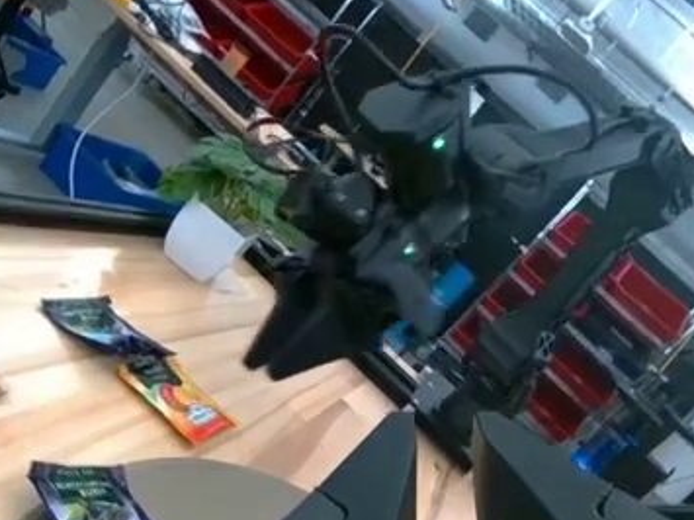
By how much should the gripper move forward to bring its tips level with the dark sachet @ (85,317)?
0.314 m
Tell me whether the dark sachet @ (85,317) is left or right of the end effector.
Left
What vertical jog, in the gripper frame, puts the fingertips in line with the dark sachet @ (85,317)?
0.082 m down
